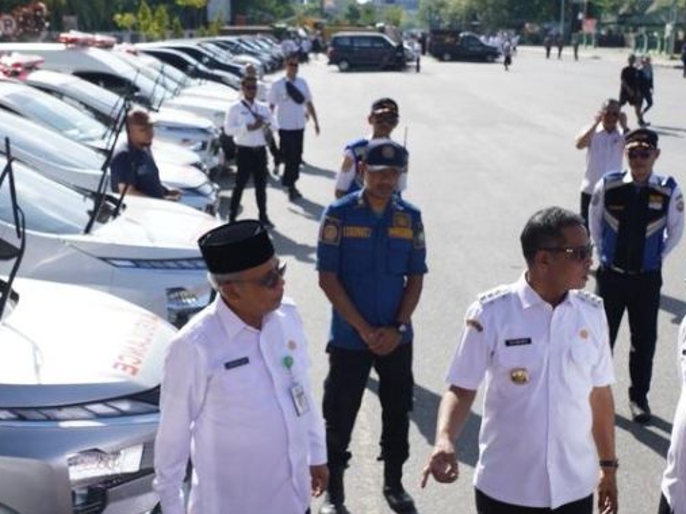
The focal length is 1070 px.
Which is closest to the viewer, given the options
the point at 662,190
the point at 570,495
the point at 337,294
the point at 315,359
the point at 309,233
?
the point at 570,495

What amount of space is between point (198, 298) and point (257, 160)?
5581 millimetres

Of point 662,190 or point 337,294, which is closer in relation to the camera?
point 337,294

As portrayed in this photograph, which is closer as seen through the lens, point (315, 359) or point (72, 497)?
point (72, 497)

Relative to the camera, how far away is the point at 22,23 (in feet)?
100

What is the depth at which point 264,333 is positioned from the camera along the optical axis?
3493mm

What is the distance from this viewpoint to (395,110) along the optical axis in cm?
755

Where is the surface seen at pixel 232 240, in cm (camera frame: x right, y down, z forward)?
(-35, -5, 341)

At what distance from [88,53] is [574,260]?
14.5 m

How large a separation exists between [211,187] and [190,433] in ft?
23.4

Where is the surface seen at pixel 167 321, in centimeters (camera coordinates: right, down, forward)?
(-102, 38, 628)

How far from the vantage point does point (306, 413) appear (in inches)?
143

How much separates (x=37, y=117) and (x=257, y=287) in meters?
8.09

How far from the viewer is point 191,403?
344cm

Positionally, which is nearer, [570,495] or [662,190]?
[570,495]

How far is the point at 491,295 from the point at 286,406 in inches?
32.0

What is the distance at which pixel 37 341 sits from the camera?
4.50 metres

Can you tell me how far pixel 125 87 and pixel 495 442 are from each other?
13.7 meters

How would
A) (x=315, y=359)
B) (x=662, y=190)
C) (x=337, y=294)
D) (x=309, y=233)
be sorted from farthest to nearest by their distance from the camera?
(x=309, y=233) > (x=315, y=359) > (x=662, y=190) > (x=337, y=294)

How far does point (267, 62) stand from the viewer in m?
36.4

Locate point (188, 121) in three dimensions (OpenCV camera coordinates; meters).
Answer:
(-2.03, -1.77, 14.50)

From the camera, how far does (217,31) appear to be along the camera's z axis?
56.2 m

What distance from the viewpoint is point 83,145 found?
1004cm
